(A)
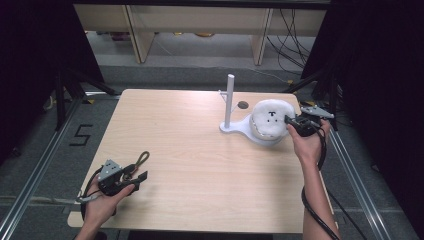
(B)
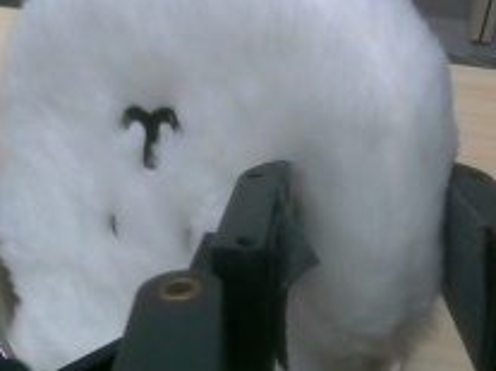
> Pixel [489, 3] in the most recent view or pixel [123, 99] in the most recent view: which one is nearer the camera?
pixel [123, 99] in the most recent view
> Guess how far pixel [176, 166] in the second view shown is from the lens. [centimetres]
12.9 centimetres
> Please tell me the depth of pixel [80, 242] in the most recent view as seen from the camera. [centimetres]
15.2 centimetres
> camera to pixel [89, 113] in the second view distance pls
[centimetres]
14.2 centimetres
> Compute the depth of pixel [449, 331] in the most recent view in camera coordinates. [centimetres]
22.4 centimetres
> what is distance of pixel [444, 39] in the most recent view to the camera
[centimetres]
149.4 centimetres
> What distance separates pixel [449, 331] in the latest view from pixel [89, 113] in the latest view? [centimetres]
17.6 centimetres
